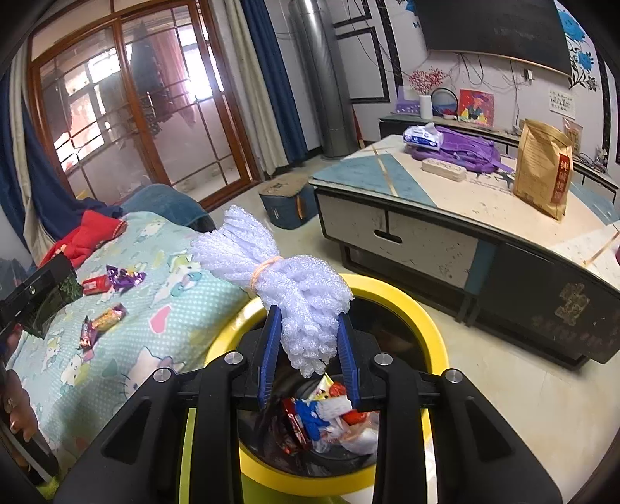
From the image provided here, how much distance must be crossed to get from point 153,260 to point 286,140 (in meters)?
1.96

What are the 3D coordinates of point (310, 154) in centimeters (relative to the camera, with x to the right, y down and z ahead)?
(2.2, -107.1, 237.4)

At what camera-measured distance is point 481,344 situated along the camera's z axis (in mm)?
611

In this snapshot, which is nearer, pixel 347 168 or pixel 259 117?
pixel 347 168

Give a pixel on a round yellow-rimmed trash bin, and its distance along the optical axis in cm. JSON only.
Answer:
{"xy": [433, 333], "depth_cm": 21.9}

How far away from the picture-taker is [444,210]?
0.53 meters

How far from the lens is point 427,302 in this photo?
803mm

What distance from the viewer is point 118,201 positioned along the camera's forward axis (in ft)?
4.74

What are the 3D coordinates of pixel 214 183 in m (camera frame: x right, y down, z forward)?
(-0.887, -0.677, 2.052)

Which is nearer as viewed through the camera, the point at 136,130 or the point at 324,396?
the point at 324,396

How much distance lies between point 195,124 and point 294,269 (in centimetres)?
217.8

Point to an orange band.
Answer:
[260,267]

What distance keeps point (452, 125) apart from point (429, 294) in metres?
1.23

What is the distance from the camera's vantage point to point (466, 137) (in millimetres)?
773

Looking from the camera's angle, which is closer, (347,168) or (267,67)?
(347,168)

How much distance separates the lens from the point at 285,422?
36.2 cm

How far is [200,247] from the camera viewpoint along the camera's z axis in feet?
0.59

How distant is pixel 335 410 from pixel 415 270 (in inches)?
21.93

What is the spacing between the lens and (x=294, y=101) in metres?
1.89
